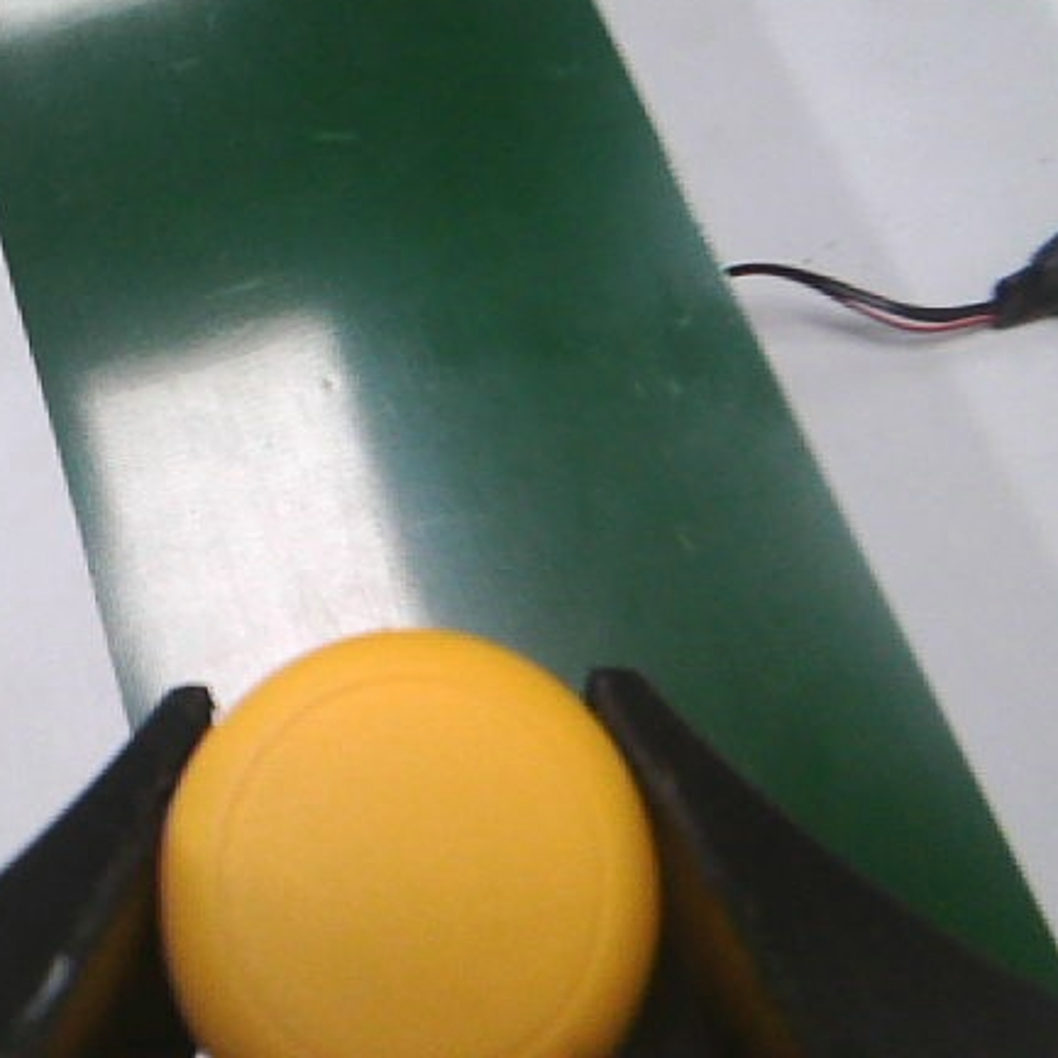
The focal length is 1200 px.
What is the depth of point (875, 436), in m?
0.320
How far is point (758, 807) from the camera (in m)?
0.087
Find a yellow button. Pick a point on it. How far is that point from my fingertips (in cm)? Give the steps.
Where the fingertips would meet: at (424, 773), depth ≈ 11.7 cm
Yellow button: at (409, 856), depth ≈ 8.3 cm
Ahead = object depth - fingertip depth = 8.3 - 11.7 = -3.4 cm
Right of the fingertips ≈ -0.2 cm
Down from the fingertips ≈ -0.4 cm
Total distance = √(ahead² + right² + down²) = √((-3.4)² + (-0.2)² + (-0.4)²) = 3.4 cm
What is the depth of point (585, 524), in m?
0.241
